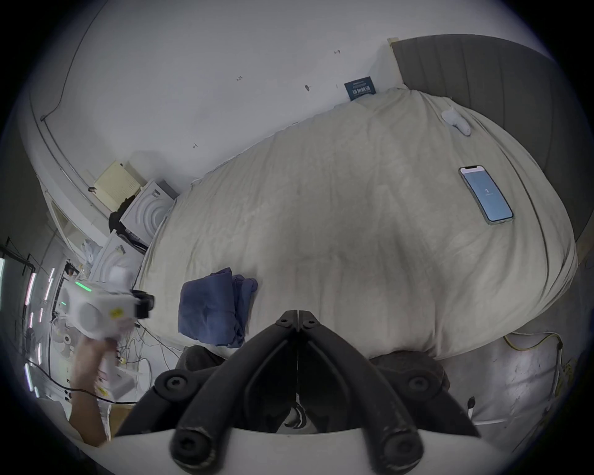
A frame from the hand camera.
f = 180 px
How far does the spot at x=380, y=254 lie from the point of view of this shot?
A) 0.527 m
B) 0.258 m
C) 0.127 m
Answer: B
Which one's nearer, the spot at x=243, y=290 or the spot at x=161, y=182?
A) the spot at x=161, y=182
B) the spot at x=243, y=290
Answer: B
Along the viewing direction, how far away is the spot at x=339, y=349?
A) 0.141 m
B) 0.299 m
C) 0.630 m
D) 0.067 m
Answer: D
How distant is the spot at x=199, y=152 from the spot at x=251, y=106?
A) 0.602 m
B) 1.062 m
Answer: A
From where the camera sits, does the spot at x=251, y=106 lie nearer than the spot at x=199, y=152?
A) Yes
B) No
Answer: A
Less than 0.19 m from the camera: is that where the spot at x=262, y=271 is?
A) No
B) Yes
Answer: A
